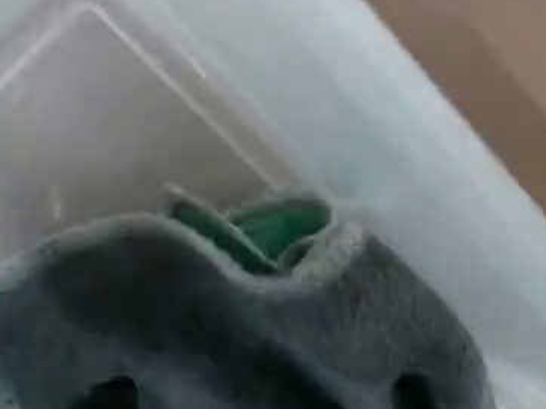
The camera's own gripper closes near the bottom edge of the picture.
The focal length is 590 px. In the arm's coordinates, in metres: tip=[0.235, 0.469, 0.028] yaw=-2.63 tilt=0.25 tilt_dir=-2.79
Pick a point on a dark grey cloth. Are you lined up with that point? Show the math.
Dark grey cloth: pixel (242, 343)
Where the gripper would land: (271, 392)
Error right in the picture ≈ -0.010 m
Error up in the picture ≈ 0.022 m
Picture right, in the arm's axes = (cos(yaw), sin(yaw)) = (cos(-2.63), sin(-2.63)) = (-0.872, -0.490)
Picture up, in the arm's axes = (-sin(yaw), cos(yaw)) = (0.490, -0.872)
Move = error right × picture right + error up × picture up = -0.010 × (-0.872, -0.490) + 0.022 × (0.490, -0.872) = (0.019, -0.014) m
Goal = tip + move = (0.235, 0.469) + (0.019, -0.014) = (0.254, 0.455) m
Length of the move = √(0.019² + (-0.014)²) = 0.024 m
Lined up (within 0.02 m)? 0.024 ≥ 0.02, so no
